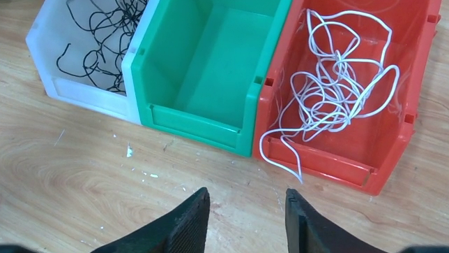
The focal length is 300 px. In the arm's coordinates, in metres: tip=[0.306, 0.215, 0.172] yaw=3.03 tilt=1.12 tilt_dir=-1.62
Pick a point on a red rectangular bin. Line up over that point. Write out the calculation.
Red rectangular bin: pixel (337, 161)
Going straight down, the gripper lands at: (274, 215)
Gap right in the picture ≈ 0.060 m
Gap up in the picture ≈ 0.043 m
Picture right, in the arm's axes = (cos(yaw), sin(yaw)) = (cos(3.03), sin(3.03)) = (-0.994, 0.111)
Picture up, in the arm's axes = (-sin(yaw), cos(yaw)) = (-0.111, -0.994)
Move = gap right * picture right + gap up * picture up = 0.060 * (-0.994, 0.111) + 0.043 * (-0.111, -0.994) = (-0.064, -0.036) m
Goal = tip + move = (0.306, 0.215) + (-0.064, -0.036) = (0.242, 0.179) m
Distance to move = sqrt((-0.064)^2 + (-0.036)^2) = 0.073 m
Lined up already (within 0.02 m)? 0.073 >= 0.02, so no
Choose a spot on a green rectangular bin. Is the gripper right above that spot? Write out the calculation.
Green rectangular bin: pixel (206, 49)
Going straight down, the gripper lands at: (274, 215)
Gap right in the picture ≈ -0.076 m
Gap up in the picture ≈ 0.188 m
Picture right, in the arm's axes = (cos(yaw), sin(yaw)) = (cos(3.03), sin(3.03)) = (-0.994, 0.111)
Picture up, in the arm's axes = (-sin(yaw), cos(yaw)) = (-0.111, -0.994)
Move = gap right * picture right + gap up * picture up = -0.076 * (-0.994, 0.111) + 0.188 * (-0.111, -0.994) = (0.055, -0.195) m
Goal = tip + move = (0.306, 0.215) + (0.055, -0.195) = (0.361, 0.020) m
Distance to move = sqrt(0.055^2 + (-0.195)^2) = 0.203 m
Lined up (within 0.02 m)? 0.203 >= 0.02, so no
